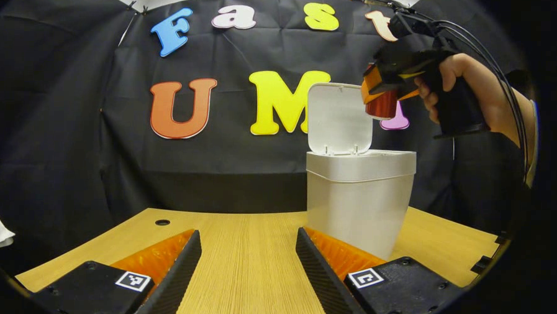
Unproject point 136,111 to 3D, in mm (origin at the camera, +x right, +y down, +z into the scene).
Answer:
(-578, -212, 643)

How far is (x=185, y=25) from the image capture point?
679mm

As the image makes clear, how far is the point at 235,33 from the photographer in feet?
2.34

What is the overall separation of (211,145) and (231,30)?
2.001 ft

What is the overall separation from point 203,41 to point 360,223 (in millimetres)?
937

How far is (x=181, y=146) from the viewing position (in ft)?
2.23

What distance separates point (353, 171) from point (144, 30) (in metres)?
1.16

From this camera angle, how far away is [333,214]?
303 mm

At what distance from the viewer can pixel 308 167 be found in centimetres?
42.4

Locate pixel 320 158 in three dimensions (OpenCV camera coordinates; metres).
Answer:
(0.074, 0.004, 0.348)

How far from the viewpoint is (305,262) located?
0.409 ft

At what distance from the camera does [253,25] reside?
2.373 feet

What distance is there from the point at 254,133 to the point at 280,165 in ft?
0.54

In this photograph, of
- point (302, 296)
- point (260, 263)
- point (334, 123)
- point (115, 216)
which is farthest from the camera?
point (115, 216)

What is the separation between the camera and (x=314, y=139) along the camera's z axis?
447 millimetres

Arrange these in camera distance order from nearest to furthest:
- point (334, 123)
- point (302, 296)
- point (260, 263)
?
point (302, 296) < point (260, 263) < point (334, 123)

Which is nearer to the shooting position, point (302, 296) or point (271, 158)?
point (302, 296)

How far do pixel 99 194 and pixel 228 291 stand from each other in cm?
73.4

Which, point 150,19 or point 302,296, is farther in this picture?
point 150,19

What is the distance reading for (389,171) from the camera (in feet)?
0.94

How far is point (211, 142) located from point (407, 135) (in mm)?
825

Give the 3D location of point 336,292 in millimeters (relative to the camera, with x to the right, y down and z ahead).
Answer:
(30, 72, 70)

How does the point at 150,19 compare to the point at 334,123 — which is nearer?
the point at 334,123
